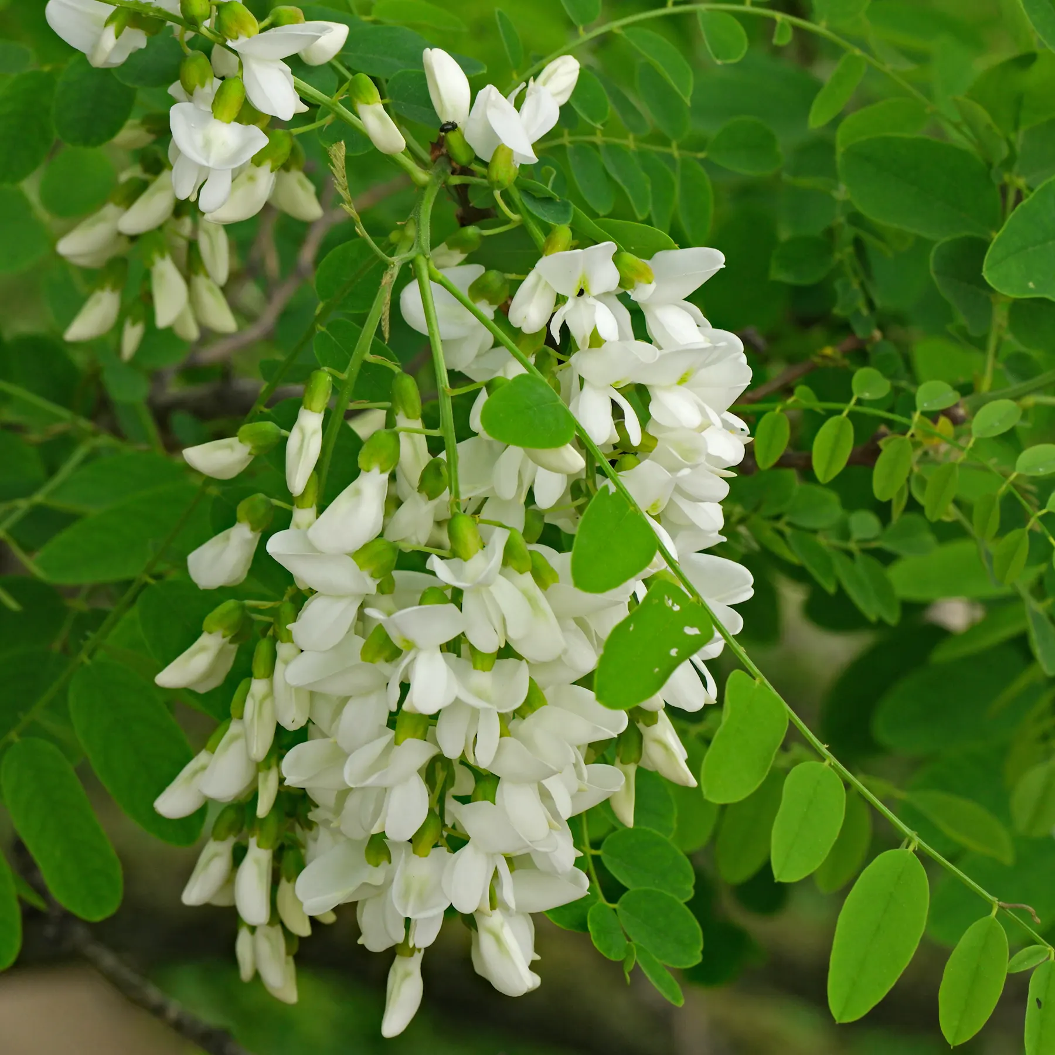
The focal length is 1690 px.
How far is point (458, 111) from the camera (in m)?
0.351
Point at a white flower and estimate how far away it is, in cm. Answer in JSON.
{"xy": [446, 87], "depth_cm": 34.9}
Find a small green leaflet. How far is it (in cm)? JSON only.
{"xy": [877, 933], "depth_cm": 35.7}
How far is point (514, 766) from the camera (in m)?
0.321
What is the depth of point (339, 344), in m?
0.381
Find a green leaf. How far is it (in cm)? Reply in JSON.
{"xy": [131, 744], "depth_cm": 40.8}
